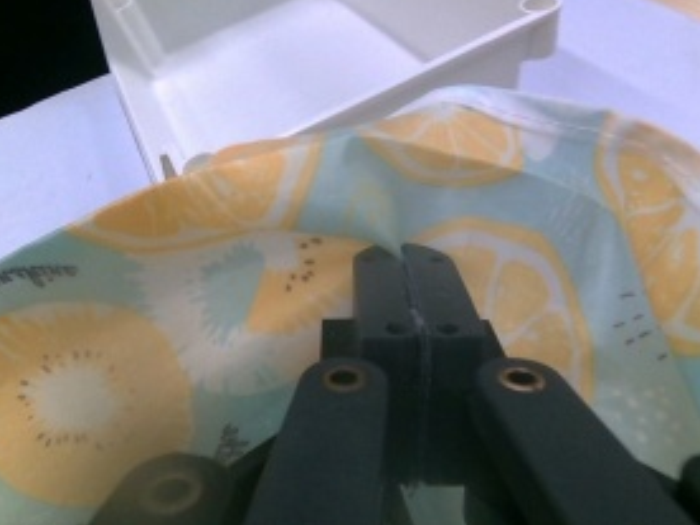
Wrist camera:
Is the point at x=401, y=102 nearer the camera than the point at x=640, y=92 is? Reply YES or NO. YES
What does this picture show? A black gripper with its jaws closed is at a pale blue-green sheet of material printed with orange and yellow fruit slices, with an open white container behind it.
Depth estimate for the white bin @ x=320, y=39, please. 43.2 cm
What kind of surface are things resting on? They are on a plain, pale surface that looks white with a slight lavender tint.
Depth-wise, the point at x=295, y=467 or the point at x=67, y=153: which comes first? the point at x=295, y=467
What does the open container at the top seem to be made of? White plastic
